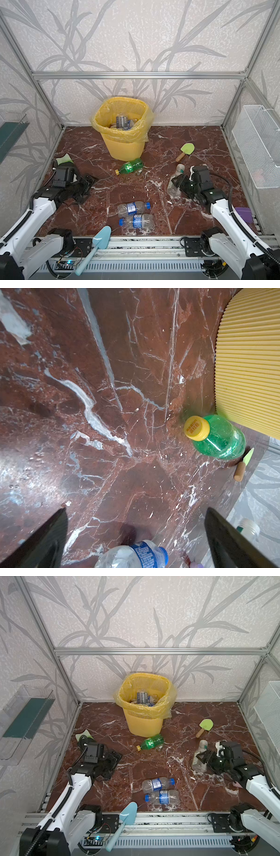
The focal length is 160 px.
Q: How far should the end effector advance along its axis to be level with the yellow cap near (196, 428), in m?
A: 0.120 m.
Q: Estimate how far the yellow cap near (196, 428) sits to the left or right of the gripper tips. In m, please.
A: 0.082 m to the right.
